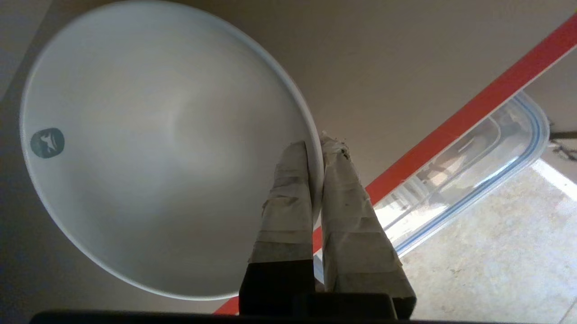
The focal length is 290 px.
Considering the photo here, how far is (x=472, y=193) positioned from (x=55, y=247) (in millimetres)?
397

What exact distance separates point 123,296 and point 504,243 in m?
0.631

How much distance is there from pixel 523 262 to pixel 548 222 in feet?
0.284

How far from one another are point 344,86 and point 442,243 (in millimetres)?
564

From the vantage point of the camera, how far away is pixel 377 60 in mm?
138

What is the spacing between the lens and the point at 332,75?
147mm

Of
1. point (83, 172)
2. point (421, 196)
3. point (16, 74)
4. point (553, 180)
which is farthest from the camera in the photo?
point (553, 180)

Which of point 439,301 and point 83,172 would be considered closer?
point 83,172

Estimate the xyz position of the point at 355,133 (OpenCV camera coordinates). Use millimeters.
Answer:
(33, -15, 145)

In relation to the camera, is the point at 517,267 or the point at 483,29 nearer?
the point at 483,29

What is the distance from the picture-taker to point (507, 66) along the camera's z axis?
0.120 meters

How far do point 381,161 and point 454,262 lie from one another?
563 millimetres

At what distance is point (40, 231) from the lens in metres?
0.253

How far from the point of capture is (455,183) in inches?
11.99

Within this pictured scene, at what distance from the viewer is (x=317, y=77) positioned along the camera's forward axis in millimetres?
150

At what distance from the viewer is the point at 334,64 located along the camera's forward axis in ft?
0.480

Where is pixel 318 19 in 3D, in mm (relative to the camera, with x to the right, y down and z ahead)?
(14, -74, 147)

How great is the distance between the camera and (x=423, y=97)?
0.132m

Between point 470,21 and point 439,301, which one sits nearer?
point 470,21

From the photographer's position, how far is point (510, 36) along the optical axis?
11.8 centimetres

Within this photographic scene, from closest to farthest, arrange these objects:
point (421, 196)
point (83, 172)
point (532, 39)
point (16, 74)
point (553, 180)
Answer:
point (532, 39) → point (83, 172) → point (16, 74) → point (421, 196) → point (553, 180)

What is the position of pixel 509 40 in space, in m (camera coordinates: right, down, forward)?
(0.090, -0.051, 0.118)
